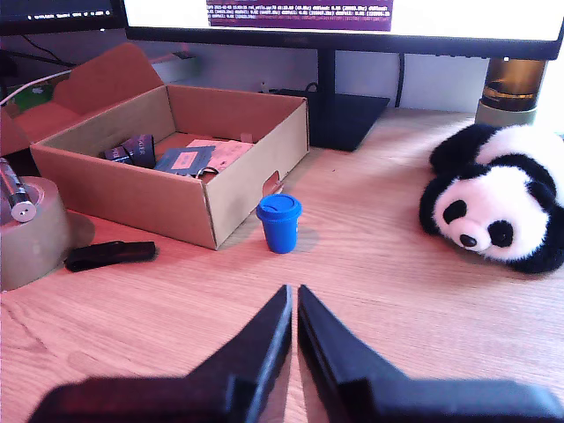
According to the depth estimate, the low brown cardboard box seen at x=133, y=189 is 34.5 cm from the camera.
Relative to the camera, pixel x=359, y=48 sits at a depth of 45.6 cm.
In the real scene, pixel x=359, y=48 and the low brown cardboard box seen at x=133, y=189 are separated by 29.2 cm, point to point.
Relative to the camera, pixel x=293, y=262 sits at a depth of 32.7 cm.
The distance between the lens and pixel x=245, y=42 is 51.1 cm.
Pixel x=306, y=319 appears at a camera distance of 10.5 cm.
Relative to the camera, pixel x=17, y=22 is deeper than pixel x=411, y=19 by 14.9 cm.
